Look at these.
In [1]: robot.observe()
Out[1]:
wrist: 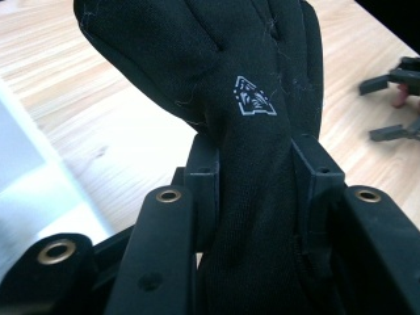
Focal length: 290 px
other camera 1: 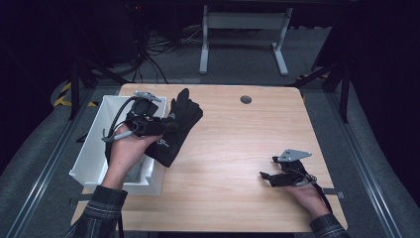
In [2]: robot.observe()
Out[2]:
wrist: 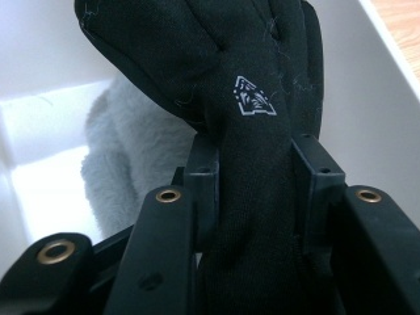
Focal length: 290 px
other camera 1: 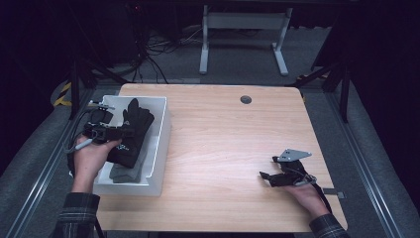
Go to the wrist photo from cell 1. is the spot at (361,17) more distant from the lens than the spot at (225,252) yes
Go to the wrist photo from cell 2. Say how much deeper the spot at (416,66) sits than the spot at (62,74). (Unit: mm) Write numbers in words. ninety-three millimetres
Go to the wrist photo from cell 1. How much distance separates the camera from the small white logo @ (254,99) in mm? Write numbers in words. ninety-eight millimetres
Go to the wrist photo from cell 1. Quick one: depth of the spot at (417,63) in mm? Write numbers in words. three hundred fifty-six millimetres
